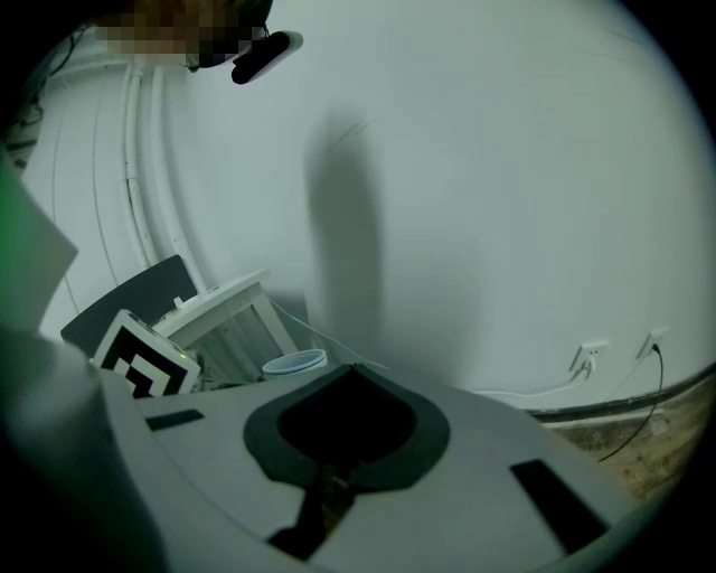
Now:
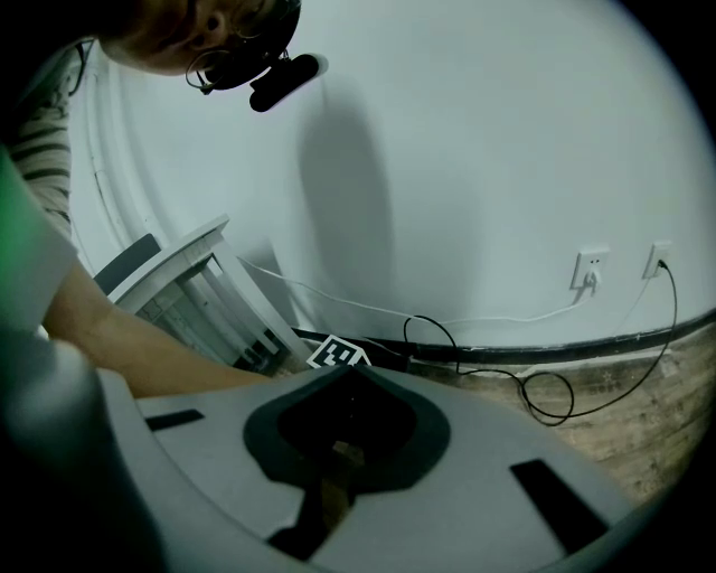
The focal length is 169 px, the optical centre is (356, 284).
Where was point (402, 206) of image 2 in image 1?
[438, 298]
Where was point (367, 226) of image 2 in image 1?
[402, 306]
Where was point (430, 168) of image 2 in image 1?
[469, 273]
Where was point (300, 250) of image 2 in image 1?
[332, 307]
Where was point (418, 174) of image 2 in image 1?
[458, 276]
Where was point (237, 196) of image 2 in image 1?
[275, 244]
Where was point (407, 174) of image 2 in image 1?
[448, 274]
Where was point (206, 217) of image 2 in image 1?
[236, 248]
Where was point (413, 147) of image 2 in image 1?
[459, 253]
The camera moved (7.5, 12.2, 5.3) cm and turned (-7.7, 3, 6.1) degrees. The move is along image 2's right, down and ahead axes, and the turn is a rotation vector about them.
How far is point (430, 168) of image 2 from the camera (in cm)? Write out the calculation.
In image 1: (469, 273)
Lens distortion: too large to triangulate
Estimated depth ≈ 25.5 cm
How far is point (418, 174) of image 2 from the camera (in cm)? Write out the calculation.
In image 1: (458, 276)
Lens distortion: too large to triangulate
Estimated depth ≈ 27.0 cm
